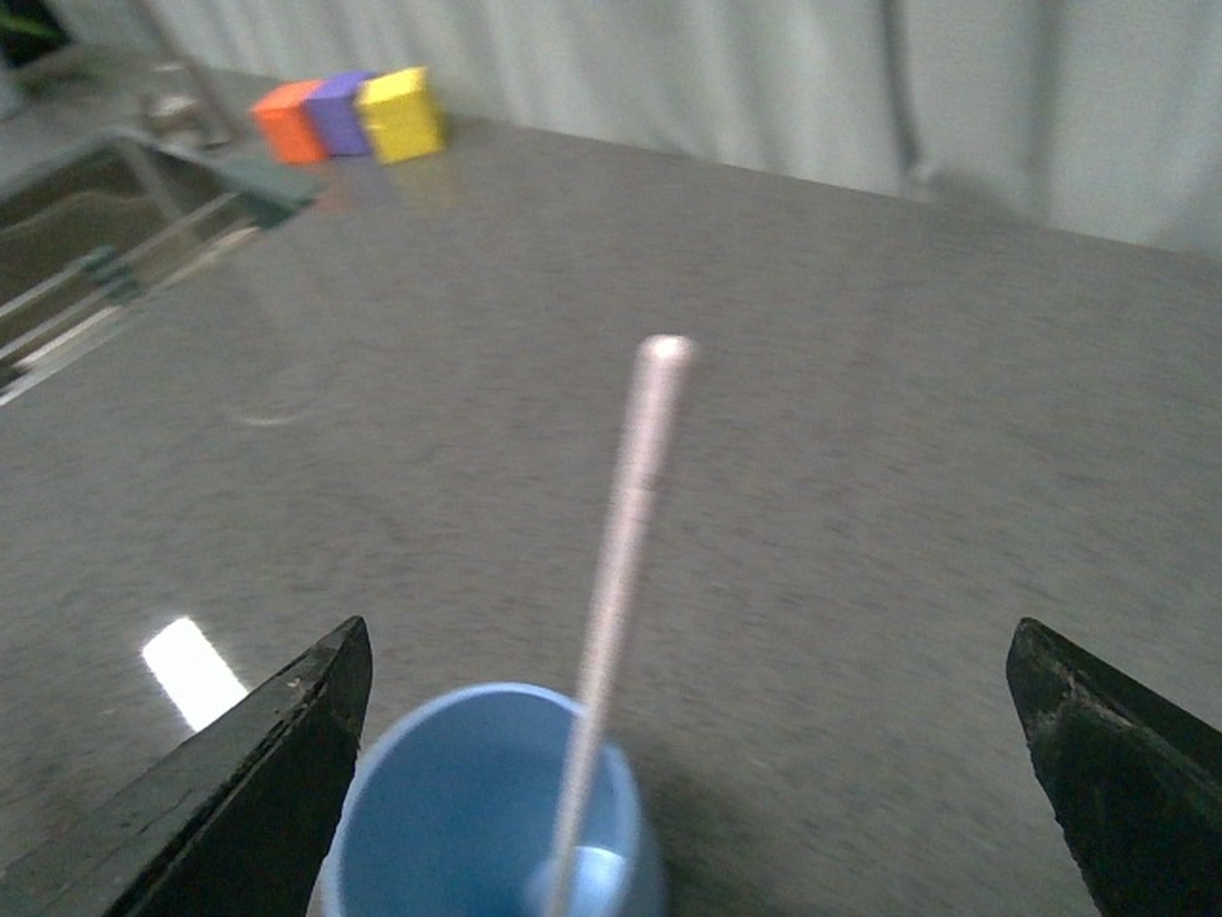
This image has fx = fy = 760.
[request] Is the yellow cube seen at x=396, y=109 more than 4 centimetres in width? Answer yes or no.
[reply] Yes.
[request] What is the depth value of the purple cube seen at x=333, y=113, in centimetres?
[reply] 75.6 centimetres.
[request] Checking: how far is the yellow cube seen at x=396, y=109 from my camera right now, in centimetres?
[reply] 71.6 centimetres.
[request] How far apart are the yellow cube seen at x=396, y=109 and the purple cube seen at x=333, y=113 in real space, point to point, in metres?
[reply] 0.086 metres.
